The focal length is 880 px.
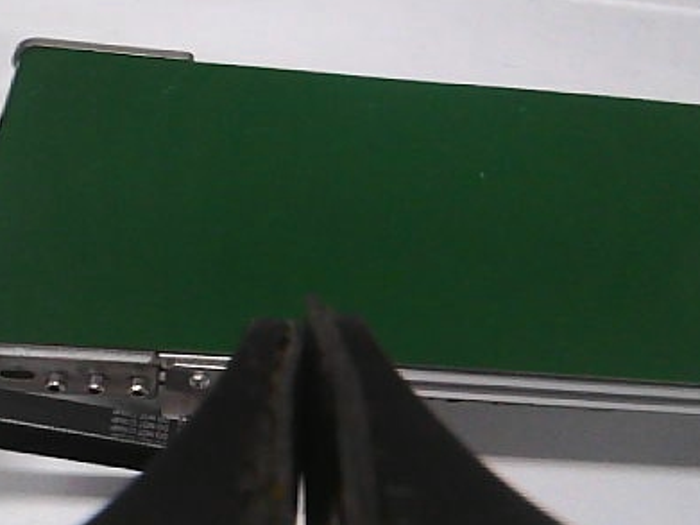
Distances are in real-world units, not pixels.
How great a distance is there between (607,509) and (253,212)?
0.191 metres

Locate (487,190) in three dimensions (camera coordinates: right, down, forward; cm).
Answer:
(5.9, -3.1, 38.0)

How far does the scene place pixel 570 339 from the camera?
344 millimetres

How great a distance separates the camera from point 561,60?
541 millimetres

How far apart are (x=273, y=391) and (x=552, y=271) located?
0.917 ft

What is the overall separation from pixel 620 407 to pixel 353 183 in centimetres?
13.5

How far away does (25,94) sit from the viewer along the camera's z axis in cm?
36.7

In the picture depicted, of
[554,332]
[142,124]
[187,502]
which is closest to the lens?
[187,502]

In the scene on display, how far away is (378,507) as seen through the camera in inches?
2.95

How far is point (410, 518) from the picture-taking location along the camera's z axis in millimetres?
73

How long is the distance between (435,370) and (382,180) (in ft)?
0.290

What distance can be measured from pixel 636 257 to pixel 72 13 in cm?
33.6

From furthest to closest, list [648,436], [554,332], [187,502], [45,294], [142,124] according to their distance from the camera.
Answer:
[648,436] > [142,124] > [554,332] > [45,294] > [187,502]

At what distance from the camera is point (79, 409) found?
0.307 metres

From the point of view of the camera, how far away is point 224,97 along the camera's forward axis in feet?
1.265

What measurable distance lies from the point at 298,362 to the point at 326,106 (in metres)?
0.295

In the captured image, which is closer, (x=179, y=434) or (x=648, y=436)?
(x=179, y=434)

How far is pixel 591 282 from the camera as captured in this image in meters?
0.361

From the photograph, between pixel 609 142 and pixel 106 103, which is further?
pixel 609 142

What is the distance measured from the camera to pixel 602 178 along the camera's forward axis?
1.298 ft

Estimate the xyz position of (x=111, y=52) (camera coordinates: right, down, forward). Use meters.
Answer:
(-0.108, -0.095, 0.388)

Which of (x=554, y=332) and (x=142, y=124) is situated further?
(x=142, y=124)

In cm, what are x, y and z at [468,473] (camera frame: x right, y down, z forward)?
(1.0, 1.8, 8.1)
